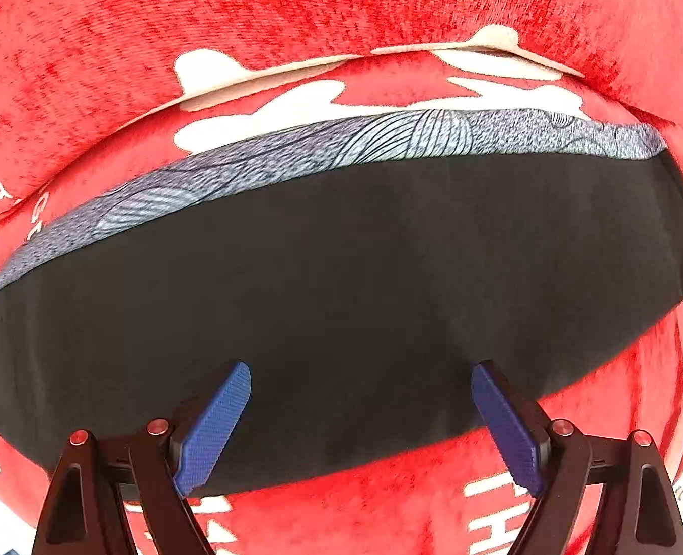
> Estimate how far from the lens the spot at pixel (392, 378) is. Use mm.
About 91 mm.
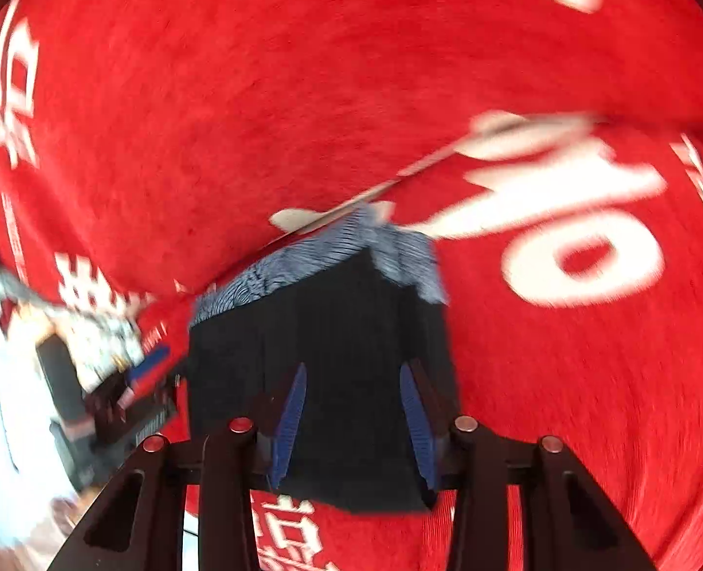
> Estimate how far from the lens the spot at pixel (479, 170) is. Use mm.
About 227 mm.
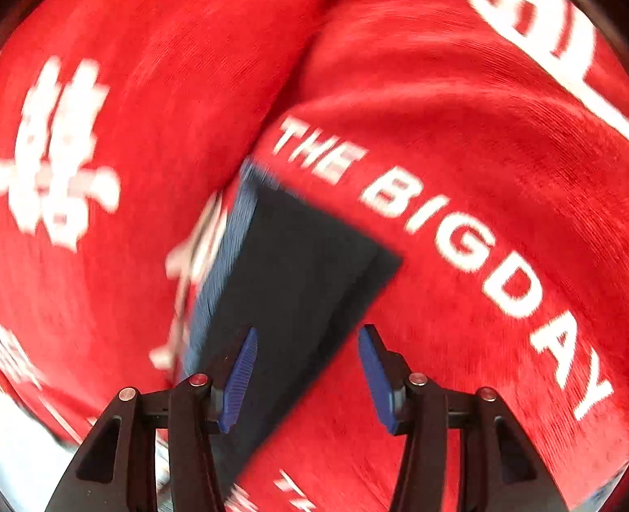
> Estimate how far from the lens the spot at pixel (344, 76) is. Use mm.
About 167 mm.
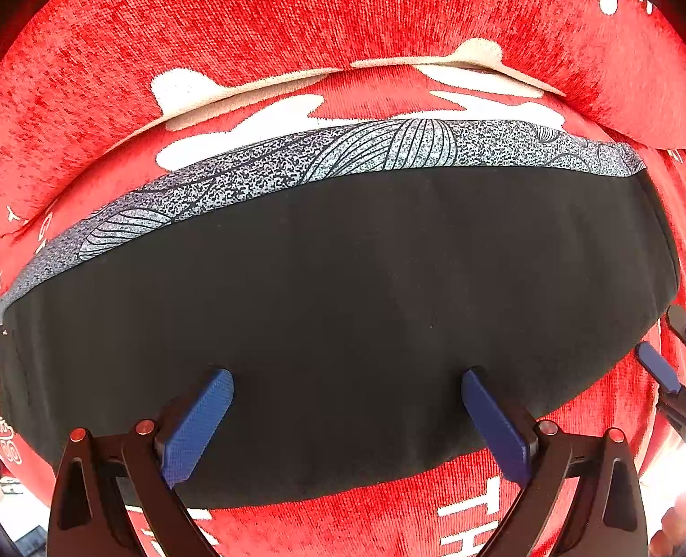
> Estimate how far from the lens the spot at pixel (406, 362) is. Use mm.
About 92 mm.
